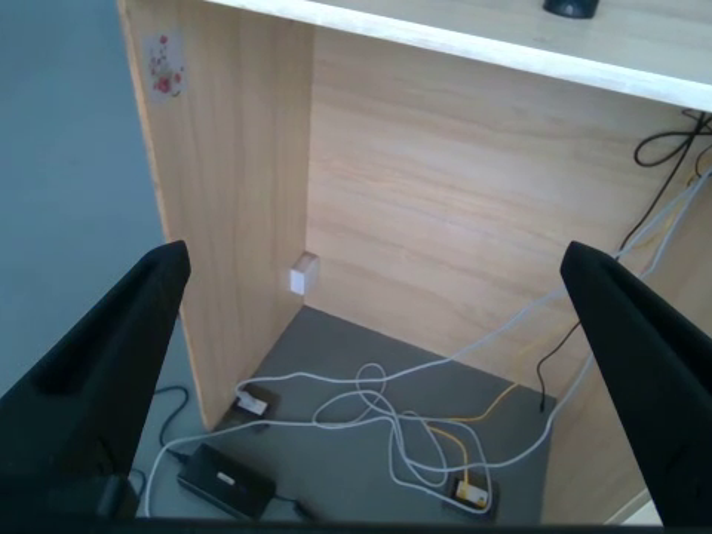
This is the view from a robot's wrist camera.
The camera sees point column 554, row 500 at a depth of 1005 mm.
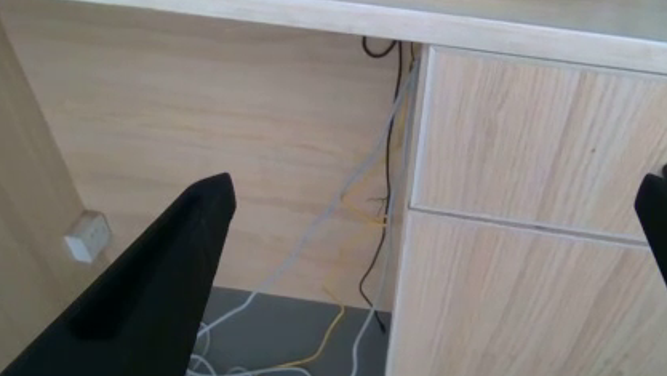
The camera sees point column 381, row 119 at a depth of 893 mm.
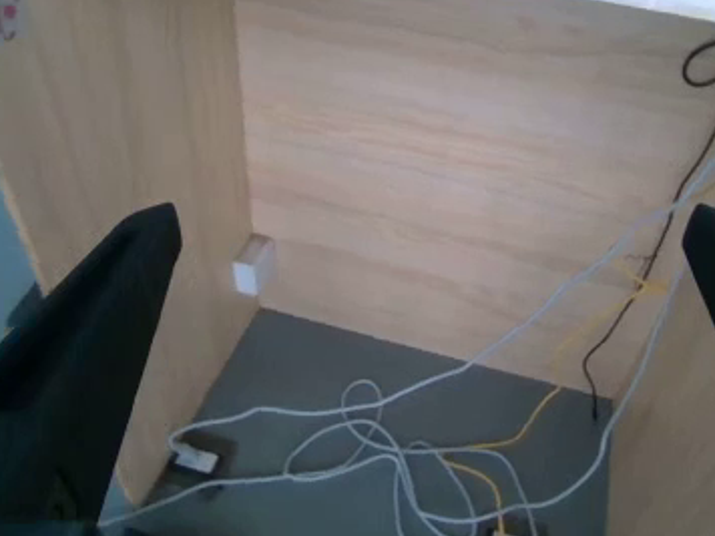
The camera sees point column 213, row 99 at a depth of 932 mm.
